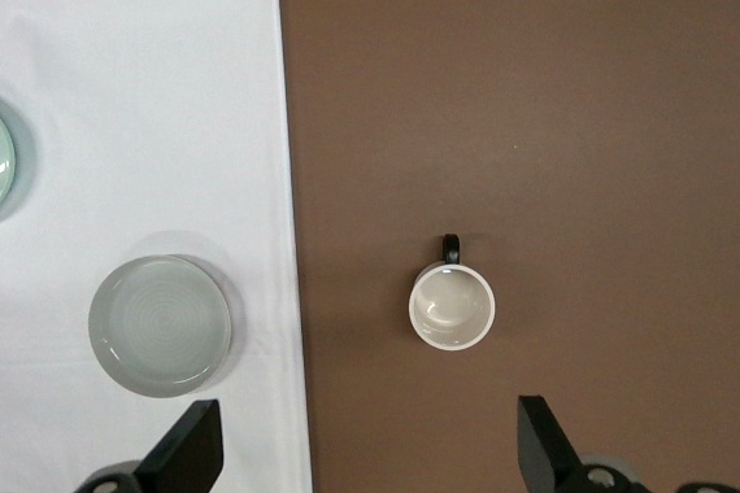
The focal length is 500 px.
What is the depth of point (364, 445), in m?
0.650
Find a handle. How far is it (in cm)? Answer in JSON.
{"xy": [449, 240], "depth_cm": 61.1}
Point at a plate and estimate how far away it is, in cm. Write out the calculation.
Position in the image: (159, 315)
Endpoints: (88, 326), (230, 326)
Apparent size = 230 − 88 = 142 px
Physical size ≈ 18.7 cm
Distance from the camera = focal length × physical size / apparent size = 500 × 18.7 / 142 = 65.8 cm
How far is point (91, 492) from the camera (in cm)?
10.1
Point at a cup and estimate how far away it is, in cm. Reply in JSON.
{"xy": [453, 300], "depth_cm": 62.9}
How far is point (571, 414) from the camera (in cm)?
63.7
